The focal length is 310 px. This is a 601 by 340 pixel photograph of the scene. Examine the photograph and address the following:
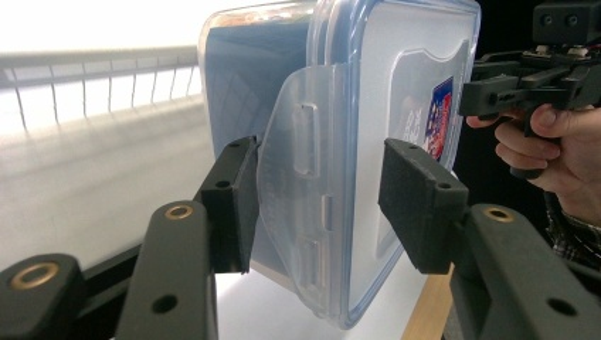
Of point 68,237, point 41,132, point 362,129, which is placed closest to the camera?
point 362,129

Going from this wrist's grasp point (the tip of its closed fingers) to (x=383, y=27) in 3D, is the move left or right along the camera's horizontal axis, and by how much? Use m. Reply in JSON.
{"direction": "right", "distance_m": 0.019}

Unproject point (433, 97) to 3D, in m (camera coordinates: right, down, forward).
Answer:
(0.084, -0.046, 0.194)

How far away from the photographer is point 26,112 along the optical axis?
0.30 m

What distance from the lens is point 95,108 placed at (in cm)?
33.5

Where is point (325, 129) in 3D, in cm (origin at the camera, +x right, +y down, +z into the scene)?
(0.8, -1.3, 10.2)

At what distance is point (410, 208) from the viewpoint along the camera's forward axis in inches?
3.58

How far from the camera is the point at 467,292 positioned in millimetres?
71

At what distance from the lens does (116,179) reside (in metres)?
0.29

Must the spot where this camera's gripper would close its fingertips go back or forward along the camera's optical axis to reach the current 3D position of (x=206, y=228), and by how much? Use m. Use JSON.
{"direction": "back", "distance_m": 0.042}

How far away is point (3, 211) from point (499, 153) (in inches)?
16.39

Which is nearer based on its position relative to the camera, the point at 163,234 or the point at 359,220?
the point at 163,234

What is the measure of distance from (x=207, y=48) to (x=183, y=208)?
88 millimetres

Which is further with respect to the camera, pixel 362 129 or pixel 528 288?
pixel 362 129

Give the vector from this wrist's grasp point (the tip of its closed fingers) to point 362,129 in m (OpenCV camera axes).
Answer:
(0.013, -0.017, 0.002)

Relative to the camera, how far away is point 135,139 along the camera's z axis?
33.2 cm

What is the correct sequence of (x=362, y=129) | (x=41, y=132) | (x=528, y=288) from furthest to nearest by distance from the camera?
(x=41, y=132) → (x=362, y=129) → (x=528, y=288)

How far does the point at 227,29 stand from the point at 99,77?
0.33 m

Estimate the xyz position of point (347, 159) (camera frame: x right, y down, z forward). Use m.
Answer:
(0.016, -0.004, 0.102)

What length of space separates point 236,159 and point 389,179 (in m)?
0.05

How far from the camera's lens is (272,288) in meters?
0.31

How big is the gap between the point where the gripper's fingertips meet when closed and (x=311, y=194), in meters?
0.009

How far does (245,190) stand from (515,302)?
2.68 inches

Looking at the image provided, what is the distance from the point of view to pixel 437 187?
0.08m

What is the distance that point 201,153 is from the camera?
362mm

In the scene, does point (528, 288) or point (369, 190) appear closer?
point (528, 288)

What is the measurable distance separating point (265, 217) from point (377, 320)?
0.888 feet
